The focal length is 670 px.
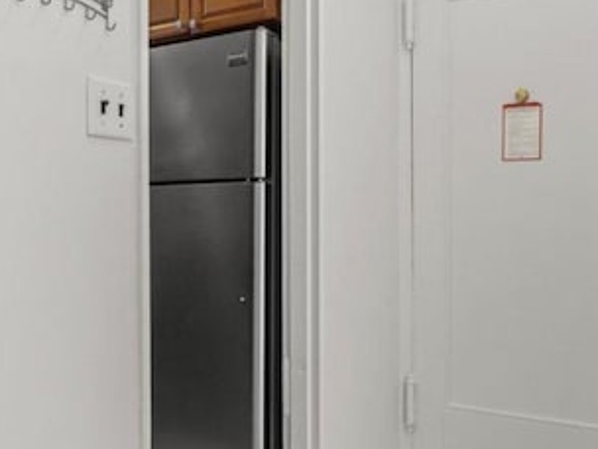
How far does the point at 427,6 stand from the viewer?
2649 millimetres

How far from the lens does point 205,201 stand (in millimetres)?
2284

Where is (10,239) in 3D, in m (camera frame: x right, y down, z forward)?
(-0.49, 0.02, 1.13)

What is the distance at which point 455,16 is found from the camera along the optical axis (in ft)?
8.52

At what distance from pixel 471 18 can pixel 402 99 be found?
392 millimetres

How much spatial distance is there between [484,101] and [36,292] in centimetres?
189

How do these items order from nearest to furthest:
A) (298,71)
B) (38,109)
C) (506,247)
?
(38,109)
(298,71)
(506,247)

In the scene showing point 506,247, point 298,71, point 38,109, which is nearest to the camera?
point 38,109

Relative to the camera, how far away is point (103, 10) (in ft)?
4.29

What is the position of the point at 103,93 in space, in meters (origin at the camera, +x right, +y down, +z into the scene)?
(-0.38, -0.26, 1.30)

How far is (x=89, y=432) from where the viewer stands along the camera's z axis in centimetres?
129

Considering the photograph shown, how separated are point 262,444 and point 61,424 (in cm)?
108

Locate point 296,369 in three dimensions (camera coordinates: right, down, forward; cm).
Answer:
(-1, 45, 210)

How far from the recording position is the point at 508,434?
8.25 ft

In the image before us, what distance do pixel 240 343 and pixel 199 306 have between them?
0.21 m

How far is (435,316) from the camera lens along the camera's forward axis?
8.68 ft

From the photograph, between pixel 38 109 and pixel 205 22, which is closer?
pixel 38 109

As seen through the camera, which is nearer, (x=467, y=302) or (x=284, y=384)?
(x=284, y=384)

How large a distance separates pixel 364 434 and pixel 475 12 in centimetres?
162

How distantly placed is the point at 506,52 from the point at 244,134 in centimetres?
105

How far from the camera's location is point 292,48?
2.09m

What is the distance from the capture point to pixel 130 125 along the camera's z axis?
4.51ft

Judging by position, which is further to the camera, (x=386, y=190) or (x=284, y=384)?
(x=386, y=190)
